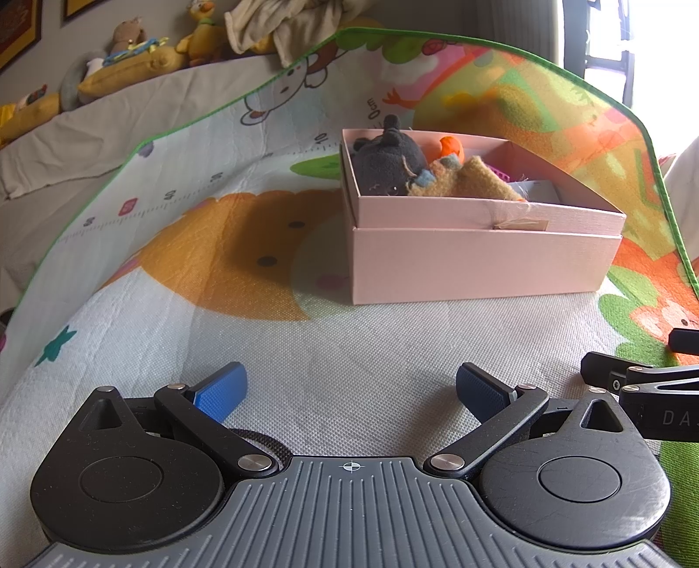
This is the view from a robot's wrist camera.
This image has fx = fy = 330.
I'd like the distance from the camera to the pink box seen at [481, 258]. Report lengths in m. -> Roughly 0.169 m
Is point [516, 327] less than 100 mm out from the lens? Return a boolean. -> False
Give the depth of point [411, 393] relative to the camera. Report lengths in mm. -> Roughly 142 mm
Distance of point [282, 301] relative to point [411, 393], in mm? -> Roughly 94 mm
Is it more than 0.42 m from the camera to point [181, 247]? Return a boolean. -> False
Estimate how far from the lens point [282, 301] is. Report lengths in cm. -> Roughly 19.3 cm
